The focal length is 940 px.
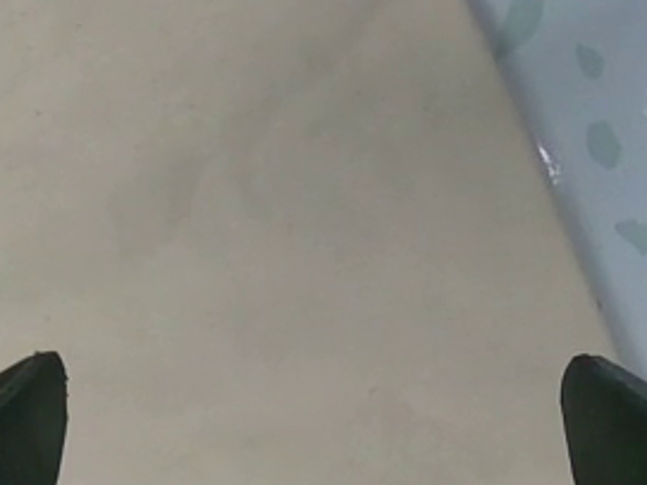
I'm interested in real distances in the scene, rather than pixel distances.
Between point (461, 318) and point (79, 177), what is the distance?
0.108m

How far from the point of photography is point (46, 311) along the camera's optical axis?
0.272m

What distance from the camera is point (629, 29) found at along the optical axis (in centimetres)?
21.0

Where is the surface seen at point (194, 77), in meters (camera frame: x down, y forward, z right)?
(-0.041, 0.234, -0.032)

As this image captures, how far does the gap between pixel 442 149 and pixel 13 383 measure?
5.17 inches

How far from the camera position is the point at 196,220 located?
25.1 centimetres

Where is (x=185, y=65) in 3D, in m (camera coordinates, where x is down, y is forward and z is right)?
(-0.044, 0.233, -0.034)

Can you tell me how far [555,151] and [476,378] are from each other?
0.066 meters

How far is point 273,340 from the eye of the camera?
26.1cm

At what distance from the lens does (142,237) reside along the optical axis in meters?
0.256

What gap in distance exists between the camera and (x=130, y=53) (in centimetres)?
23.5

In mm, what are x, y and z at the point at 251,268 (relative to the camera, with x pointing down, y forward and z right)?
(7, 253, -19)

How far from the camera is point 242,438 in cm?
27.6

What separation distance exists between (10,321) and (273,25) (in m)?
0.121

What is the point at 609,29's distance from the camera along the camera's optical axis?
0.211 metres

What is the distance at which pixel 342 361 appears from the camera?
10.19 inches

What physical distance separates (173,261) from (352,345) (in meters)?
0.054

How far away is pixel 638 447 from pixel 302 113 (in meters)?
0.139
